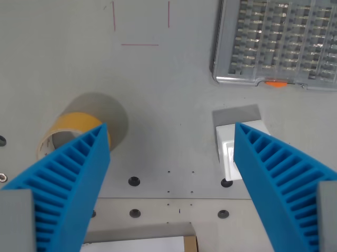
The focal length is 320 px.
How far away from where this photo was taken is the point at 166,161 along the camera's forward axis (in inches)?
18.36

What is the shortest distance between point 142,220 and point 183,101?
21.3 cm

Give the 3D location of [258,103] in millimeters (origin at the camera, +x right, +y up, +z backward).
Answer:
(119, 35, -429)

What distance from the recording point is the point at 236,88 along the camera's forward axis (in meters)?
0.419

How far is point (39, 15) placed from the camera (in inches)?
14.83

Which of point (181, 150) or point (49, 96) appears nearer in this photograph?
point (49, 96)

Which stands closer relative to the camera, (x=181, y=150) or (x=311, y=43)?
(x=311, y=43)

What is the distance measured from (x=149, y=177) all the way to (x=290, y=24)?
0.280m

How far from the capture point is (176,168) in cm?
47.3

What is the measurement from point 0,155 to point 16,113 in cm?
7.3

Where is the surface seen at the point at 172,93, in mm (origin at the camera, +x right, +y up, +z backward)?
(2, 47, -421)

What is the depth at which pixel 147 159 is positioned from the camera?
0.465 metres

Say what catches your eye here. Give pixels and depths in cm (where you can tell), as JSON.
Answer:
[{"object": "white socket", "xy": [227, 150], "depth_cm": 40.3}, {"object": "clear compartment box", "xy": [276, 42]}, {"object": "white sheet", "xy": [137, 244], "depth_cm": 52.3}]

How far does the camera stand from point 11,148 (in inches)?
17.86

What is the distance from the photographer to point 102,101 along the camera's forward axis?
425 mm

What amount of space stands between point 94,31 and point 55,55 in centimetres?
5.8

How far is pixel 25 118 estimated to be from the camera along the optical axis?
0.433m

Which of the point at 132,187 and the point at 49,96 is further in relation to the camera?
the point at 132,187
